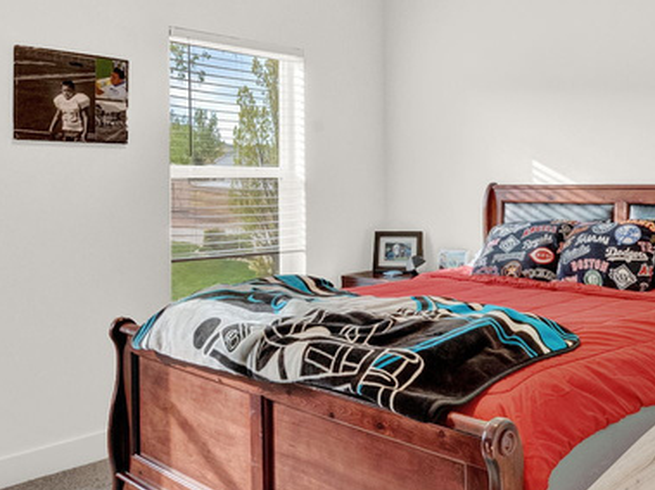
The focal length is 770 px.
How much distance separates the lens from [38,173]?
3438 millimetres

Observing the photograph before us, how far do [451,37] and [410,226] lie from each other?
1191 mm

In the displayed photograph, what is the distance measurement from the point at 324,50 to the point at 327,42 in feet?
0.20

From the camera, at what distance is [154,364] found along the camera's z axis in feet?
8.59

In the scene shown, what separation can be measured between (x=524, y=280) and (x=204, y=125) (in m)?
1.88

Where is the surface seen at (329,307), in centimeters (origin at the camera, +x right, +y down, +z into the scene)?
(2, 17, 223)

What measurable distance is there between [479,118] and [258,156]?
1291 millimetres

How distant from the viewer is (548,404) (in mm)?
1718

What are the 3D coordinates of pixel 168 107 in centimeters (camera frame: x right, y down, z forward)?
(-77, -70, 384)

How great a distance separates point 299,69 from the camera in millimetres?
4476

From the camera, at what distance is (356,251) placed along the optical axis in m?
4.79

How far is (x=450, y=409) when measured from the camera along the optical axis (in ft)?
5.36

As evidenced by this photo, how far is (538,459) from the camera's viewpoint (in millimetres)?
1632

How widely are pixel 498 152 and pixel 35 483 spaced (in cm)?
279

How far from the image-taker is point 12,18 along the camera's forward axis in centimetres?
329

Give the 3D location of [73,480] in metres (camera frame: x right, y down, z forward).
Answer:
(-1.07, 0.99, 3.46)

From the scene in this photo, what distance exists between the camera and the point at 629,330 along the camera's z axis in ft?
7.59

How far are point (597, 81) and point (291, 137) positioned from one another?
5.80 ft
